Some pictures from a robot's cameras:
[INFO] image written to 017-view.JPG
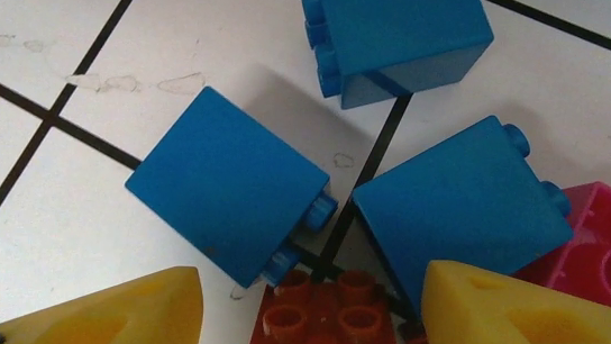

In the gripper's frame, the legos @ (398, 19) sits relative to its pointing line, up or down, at 4.7 centimeters up.
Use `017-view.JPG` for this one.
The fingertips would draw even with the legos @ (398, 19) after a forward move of 4.3 centimeters.
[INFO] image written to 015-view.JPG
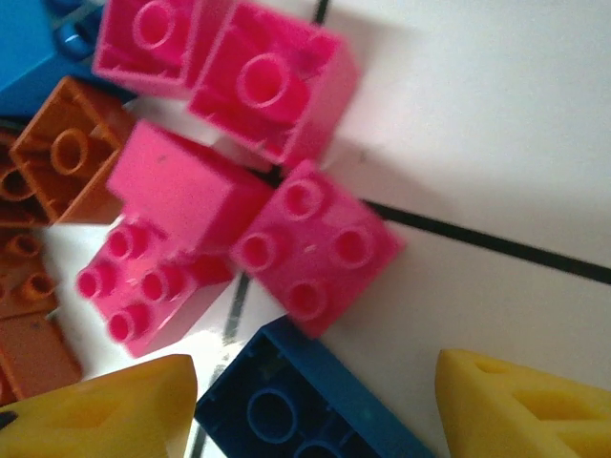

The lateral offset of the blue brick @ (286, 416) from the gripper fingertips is 0.7 centimeters left.
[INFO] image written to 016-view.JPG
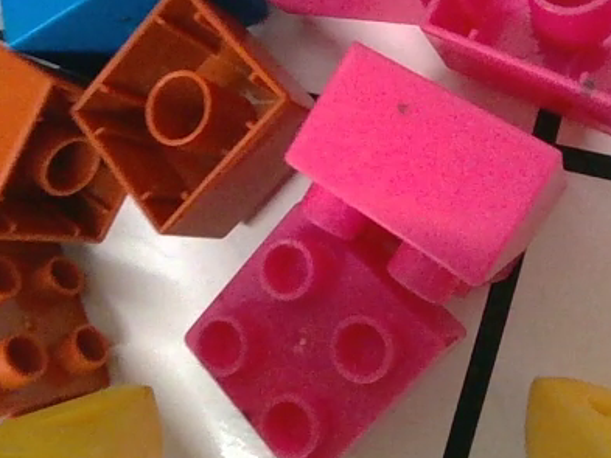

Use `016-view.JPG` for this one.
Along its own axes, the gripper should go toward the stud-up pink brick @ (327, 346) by 0.2 centimeters left and 1.0 centimeters up.
